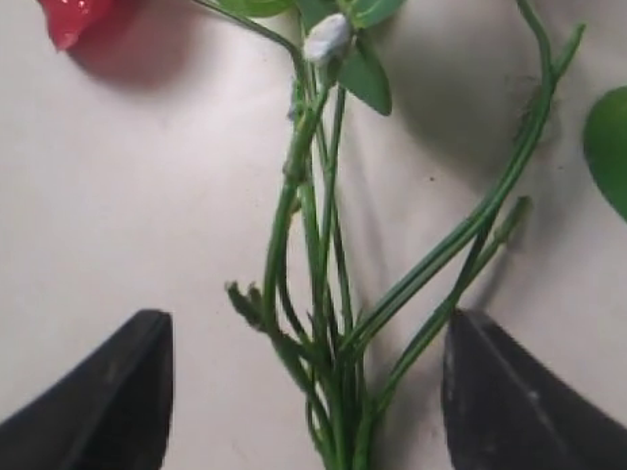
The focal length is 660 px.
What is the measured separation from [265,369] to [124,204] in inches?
3.80

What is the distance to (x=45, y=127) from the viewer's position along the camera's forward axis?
313 mm

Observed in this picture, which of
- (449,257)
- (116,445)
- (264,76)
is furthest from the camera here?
(264,76)

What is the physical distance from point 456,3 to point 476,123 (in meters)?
0.049

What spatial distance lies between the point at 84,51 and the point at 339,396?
0.203m

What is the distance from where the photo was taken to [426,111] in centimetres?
24.9

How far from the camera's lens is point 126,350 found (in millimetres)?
99

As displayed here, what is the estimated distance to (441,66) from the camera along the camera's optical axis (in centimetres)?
24.9

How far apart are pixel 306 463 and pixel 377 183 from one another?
105 millimetres

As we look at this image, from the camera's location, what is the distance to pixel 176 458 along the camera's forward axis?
26.5 cm

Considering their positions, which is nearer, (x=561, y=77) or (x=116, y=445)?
(x=116, y=445)

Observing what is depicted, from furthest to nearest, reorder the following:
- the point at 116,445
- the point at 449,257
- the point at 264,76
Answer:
the point at 264,76
the point at 449,257
the point at 116,445

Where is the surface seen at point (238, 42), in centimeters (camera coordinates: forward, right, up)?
(28.3, -3.2, 8.3)

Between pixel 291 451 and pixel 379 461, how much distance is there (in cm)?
3.4

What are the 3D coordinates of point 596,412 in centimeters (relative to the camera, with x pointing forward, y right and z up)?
(8.7, 3.6, -2.2)

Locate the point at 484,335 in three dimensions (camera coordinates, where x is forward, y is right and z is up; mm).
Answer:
(106, 27, -16)

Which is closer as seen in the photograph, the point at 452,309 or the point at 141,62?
the point at 452,309

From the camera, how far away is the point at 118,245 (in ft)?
0.948

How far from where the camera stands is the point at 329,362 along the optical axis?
0.219 metres

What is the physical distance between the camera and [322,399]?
232 millimetres

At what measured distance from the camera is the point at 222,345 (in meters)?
0.265

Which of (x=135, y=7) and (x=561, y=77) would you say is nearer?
(x=561, y=77)

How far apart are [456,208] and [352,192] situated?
0.131 feet
